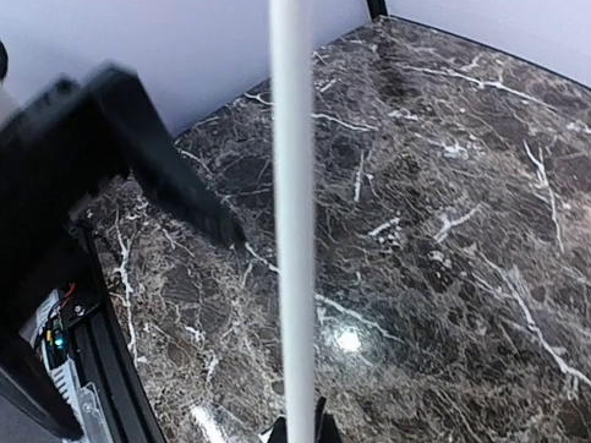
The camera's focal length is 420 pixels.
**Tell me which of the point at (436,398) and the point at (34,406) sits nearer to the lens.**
The point at (34,406)

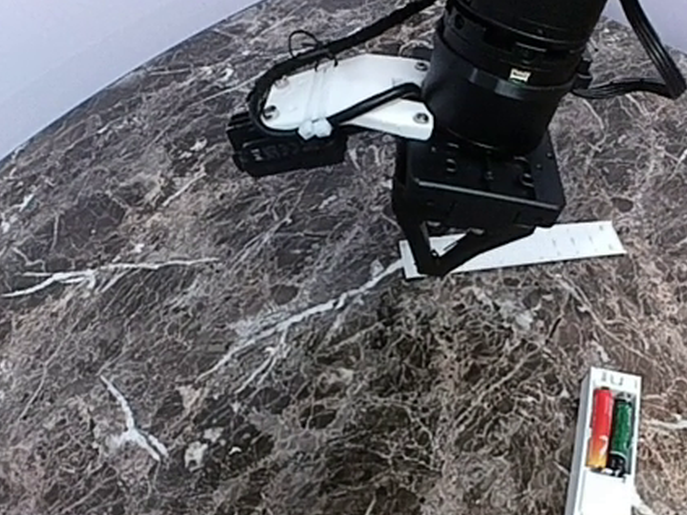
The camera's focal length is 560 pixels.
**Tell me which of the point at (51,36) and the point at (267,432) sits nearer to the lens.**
The point at (267,432)

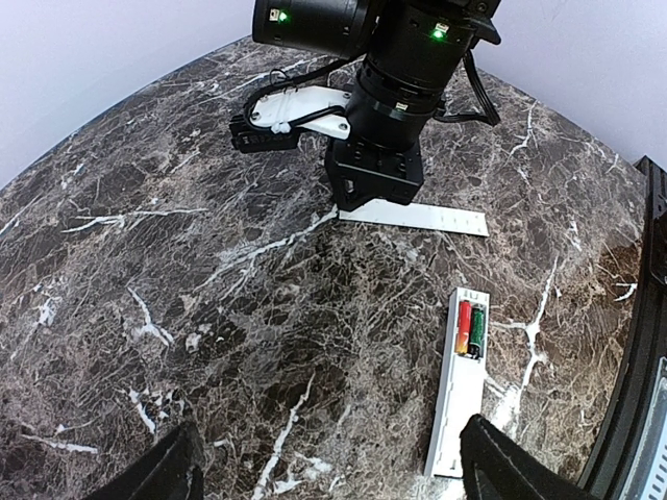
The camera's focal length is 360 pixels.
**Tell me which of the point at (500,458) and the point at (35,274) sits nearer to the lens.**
The point at (500,458)

